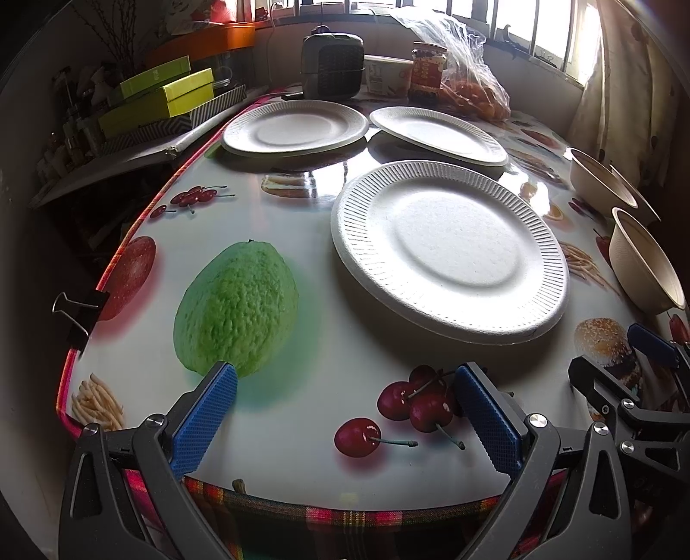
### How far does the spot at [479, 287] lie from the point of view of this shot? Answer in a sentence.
The depth is 14.4 cm.

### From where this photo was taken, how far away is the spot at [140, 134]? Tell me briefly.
Close to 35.0 cm.

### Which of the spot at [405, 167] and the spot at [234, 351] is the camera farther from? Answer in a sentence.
I think the spot at [405, 167].

